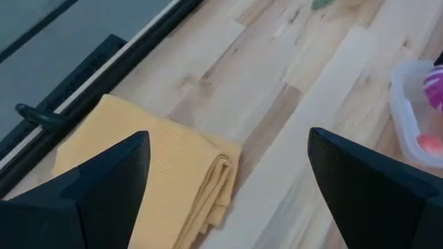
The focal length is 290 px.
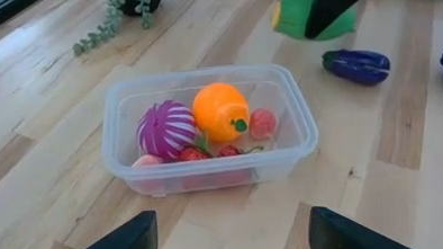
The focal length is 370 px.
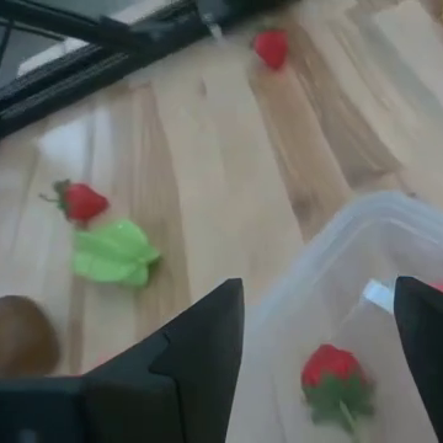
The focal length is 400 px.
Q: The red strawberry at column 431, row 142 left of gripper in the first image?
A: no
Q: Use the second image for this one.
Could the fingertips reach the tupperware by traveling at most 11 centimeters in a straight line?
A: no
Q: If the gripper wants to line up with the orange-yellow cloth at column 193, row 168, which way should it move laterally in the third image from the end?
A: left
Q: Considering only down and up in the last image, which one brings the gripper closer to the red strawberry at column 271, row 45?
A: up
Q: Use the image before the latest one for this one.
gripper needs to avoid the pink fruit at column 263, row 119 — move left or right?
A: left
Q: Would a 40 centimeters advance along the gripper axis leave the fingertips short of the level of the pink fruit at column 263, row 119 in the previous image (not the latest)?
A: no
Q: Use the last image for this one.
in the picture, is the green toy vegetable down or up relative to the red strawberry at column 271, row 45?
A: down
